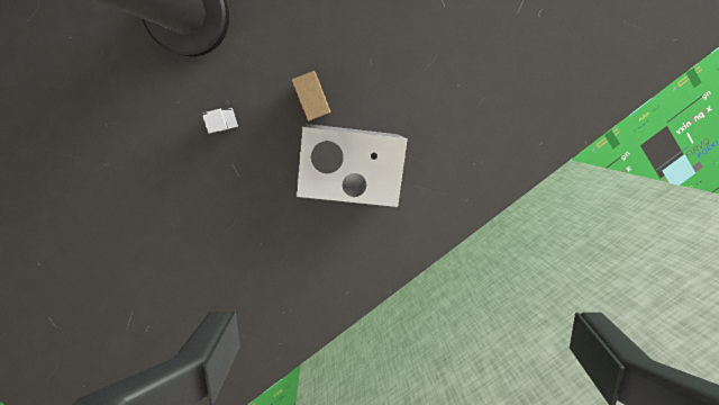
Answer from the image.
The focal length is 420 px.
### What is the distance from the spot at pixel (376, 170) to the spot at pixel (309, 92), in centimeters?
10.7 centimetres

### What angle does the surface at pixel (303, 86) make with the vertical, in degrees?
90 deg

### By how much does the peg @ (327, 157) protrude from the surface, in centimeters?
0.7 centimetres

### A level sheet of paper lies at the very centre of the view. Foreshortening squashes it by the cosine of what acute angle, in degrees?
14 deg

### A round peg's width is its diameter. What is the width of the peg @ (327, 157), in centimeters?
3.4 centimetres

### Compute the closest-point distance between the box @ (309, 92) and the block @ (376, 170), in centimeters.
0.6 centimetres

